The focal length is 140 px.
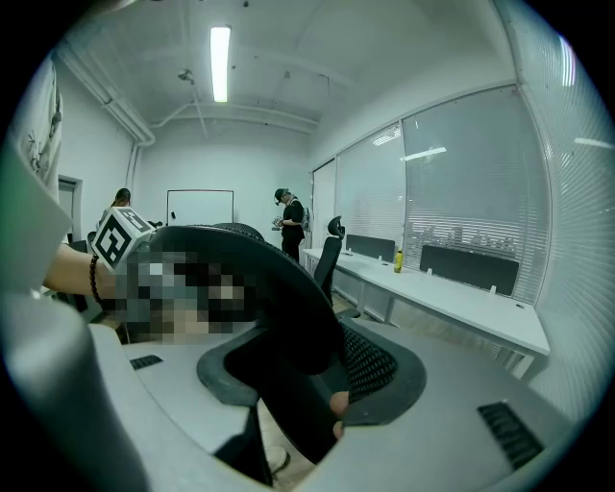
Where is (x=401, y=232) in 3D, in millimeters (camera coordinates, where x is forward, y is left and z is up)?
(1361, -964, 140)

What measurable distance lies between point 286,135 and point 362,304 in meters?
3.695

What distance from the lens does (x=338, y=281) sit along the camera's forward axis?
2.384m

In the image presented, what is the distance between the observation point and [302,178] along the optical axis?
320.0cm

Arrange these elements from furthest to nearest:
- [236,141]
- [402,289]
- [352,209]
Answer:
[236,141] → [352,209] → [402,289]

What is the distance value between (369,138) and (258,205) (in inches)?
93.34

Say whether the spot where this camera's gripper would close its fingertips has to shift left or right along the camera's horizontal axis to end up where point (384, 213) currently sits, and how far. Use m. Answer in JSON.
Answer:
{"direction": "right", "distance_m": 0.886}

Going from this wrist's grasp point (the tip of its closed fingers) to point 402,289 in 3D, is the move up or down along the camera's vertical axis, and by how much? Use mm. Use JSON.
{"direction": "down", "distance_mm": 230}

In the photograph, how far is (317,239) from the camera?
3088 mm

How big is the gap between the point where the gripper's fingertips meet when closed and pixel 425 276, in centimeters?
139.4

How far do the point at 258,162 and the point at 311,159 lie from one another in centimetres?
120.7

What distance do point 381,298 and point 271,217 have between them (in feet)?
8.381

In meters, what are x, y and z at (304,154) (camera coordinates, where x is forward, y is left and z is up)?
(3.144, 0.108, 2.190)

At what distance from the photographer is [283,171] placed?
9.948ft

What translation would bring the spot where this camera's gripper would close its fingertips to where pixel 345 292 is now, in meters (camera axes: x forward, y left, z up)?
(2.128, -0.598, -0.705)

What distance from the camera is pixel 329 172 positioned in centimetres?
257.1

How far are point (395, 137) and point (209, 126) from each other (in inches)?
138.66

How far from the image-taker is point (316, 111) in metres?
2.454

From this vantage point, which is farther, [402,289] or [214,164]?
[214,164]

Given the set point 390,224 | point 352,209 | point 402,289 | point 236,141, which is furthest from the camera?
point 236,141

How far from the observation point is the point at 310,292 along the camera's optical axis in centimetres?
8.6

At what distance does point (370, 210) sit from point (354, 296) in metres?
1.252

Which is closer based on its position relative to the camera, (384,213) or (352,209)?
(384,213)

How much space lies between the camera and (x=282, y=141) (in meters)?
2.914

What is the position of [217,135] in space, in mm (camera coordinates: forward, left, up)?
(2359, 1940, 2340)

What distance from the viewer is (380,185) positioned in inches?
61.86
